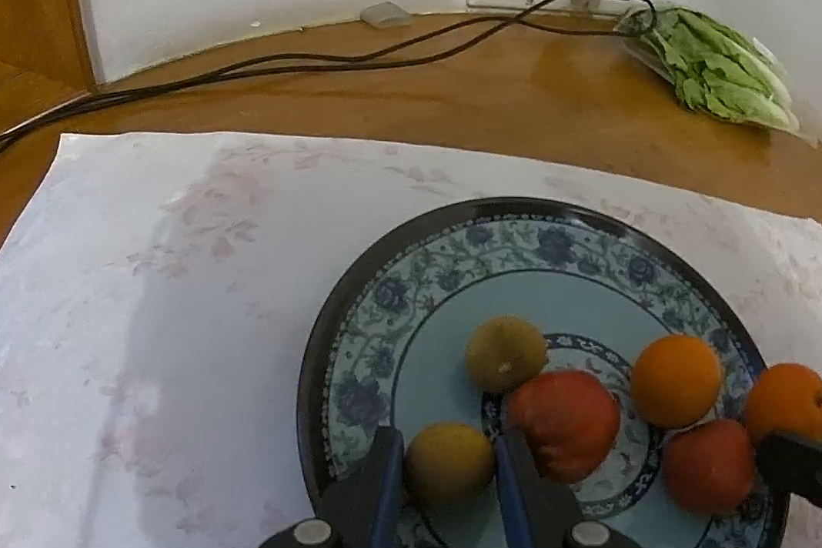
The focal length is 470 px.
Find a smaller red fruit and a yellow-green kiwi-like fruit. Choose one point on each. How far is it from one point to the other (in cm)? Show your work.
Smaller red fruit: at (710, 465), depth ≈ 12.3 cm
Yellow-green kiwi-like fruit: at (450, 462), depth ≈ 11.5 cm
Difference across the image ≈ 7.9 cm
Depth difference = 12.3 - 11.5 = 0.8 cm
Straight-line distance = sqrt(difference across the image^2 + depth difference^2) = sqrt(7.9^2 + 0.8^2) = 7.9 cm
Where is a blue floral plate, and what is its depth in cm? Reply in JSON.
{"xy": [527, 238], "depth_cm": 18.5}
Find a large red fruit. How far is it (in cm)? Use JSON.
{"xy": [564, 423], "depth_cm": 12.1}
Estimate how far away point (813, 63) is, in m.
0.424
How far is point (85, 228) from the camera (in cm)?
16.3
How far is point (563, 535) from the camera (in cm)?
7.9
